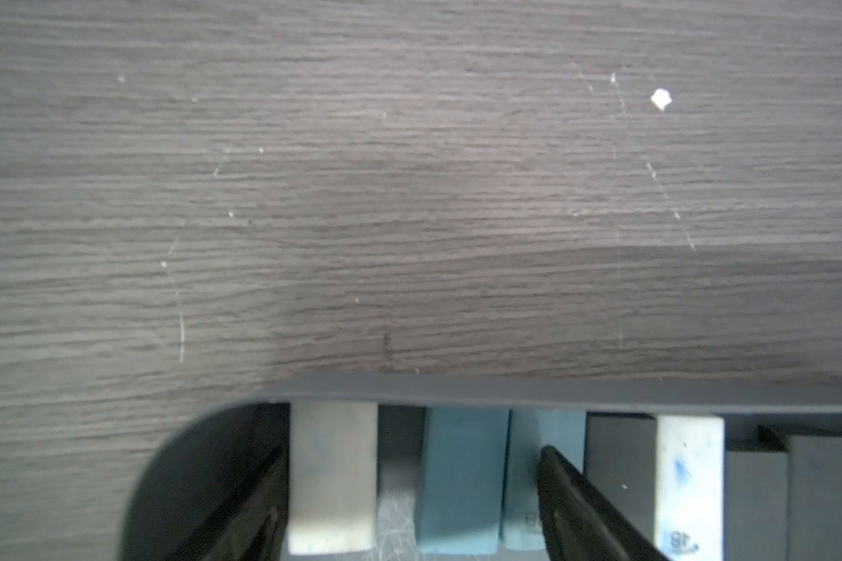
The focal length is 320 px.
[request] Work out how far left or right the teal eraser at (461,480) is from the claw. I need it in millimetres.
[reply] 11 mm right
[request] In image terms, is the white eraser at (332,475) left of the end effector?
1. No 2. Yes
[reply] 2.
